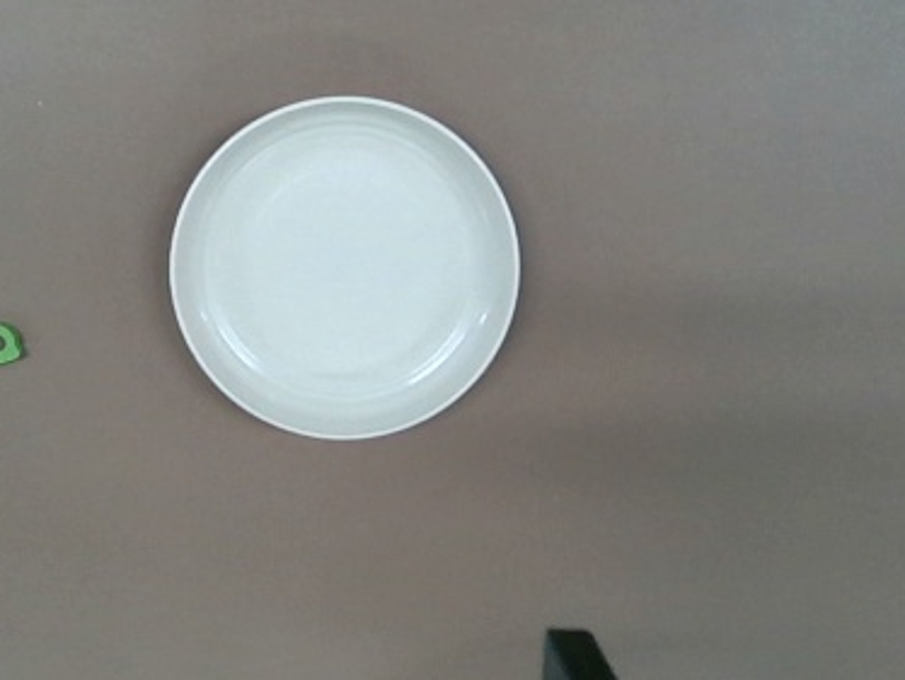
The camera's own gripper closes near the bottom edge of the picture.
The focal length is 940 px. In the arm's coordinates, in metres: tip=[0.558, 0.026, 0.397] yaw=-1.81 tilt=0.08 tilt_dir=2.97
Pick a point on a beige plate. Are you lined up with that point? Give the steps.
Beige plate: at (344, 269)
Going straight down, the gripper lands at: (308, 276)
Gap right in the image ≈ 0.021 m
Gap up in the image ≈ 0.004 m
Image right, in the arm's axes = (cos(yaw), sin(yaw)) = (cos(-1.81), sin(-1.81)) = (-0.237, -0.972)
Image up, in the arm's axes = (-sin(yaw), cos(yaw)) = (0.972, -0.237)
Move = gap right * image right + gap up * image up = 0.021 * (-0.237, -0.972) + 0.004 * (0.972, -0.237) = (-0.001, -0.021) m
Goal = tip + move = (0.558, 0.026) + (-0.001, -0.021) = (0.557, 0.005) m
Distance to move = sqrt((-0.001)^2 + (-0.021)^2) = 0.021 m
Lined up (within 0.02 m)? 0.021 >= 0.02, so no
